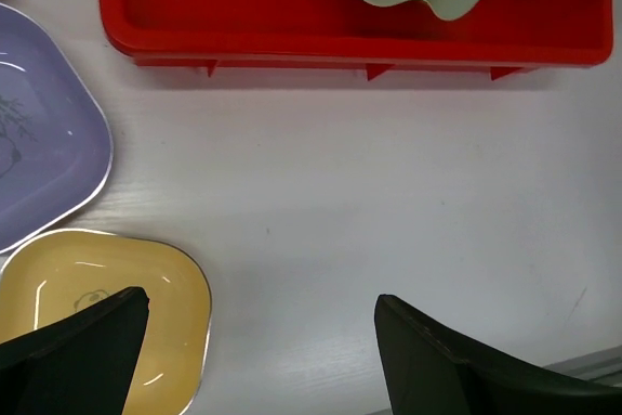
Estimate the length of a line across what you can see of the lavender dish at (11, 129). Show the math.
Physical size ≈ 14.8 cm
Edges: (21, 13), (21, 244)
Apparent size = 244 - 13 = 231 px
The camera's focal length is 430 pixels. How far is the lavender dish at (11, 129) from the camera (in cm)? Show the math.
Depth = focal length × physical size / apparent size = 430 × 14.8 / 231 = 27.5 cm
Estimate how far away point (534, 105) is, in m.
0.46
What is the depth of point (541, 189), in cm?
46.4
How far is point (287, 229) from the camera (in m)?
0.37
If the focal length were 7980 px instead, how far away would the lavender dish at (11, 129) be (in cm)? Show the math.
Depth = focal length × physical size / apparent size = 7980 × 14.8 / 231 = 511.3 cm
